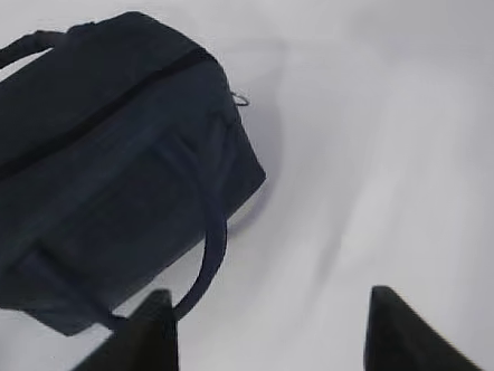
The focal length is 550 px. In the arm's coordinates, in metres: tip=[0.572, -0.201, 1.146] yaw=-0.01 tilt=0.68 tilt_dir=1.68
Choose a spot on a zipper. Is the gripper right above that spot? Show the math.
Zipper: pixel (58, 148)
Where the gripper would land: (298, 345)
Gap right in the picture ≈ -0.146 m
Gap up in the picture ≈ 0.122 m
Picture right, in the arm's axes = (cos(yaw), sin(yaw)) = (cos(-0.01), sin(-0.01)) = (1.000, -0.010)
Picture up, in the arm's axes = (-sin(yaw), cos(yaw)) = (0.010, 1.000)
Move = gap right × picture right + gap up × picture up = -0.146 × (1.000, -0.010) + 0.122 × (0.010, 1.000) = (-0.145, 0.123) m
Target = tip + move = (0.572, -0.201) + (-0.145, 0.123) = (0.427, -0.078) m
Length of the move = √((-0.145)² + 0.123²) = 0.190 m
Lined up (within 0.02 m)? 0.190 ≥ 0.02, so no
